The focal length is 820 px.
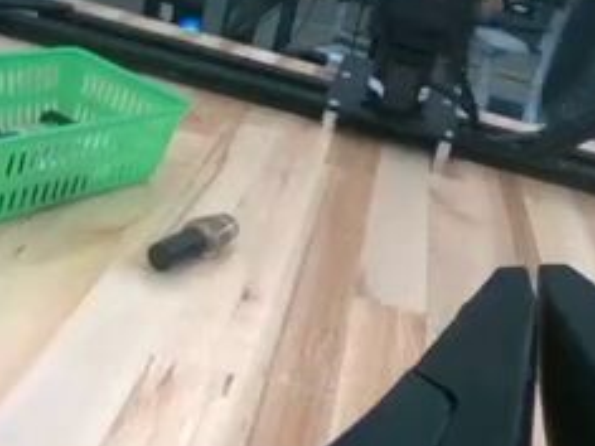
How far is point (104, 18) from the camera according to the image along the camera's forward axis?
827 mm

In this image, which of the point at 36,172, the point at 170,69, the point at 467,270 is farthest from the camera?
the point at 170,69

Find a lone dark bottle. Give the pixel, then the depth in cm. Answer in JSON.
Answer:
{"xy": [192, 240], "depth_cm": 48.9}

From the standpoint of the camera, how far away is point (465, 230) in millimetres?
610

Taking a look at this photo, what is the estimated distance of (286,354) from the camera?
0.433 metres

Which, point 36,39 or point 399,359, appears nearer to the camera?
point 399,359

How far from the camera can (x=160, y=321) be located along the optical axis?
437 mm

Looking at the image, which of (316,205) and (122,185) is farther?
(316,205)

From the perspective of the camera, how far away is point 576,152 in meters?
0.786

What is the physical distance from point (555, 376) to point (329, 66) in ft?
2.644

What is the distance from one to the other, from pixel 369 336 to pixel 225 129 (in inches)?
11.25

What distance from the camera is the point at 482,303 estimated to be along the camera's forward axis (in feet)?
0.282

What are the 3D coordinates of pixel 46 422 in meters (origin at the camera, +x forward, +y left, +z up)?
(0.362, 0.097, -0.078)

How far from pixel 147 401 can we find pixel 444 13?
435mm

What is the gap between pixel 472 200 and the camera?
2.197 feet

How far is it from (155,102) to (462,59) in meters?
0.281

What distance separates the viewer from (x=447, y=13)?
0.681 metres

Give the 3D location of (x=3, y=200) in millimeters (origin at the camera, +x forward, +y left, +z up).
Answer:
(479, 154, 14)
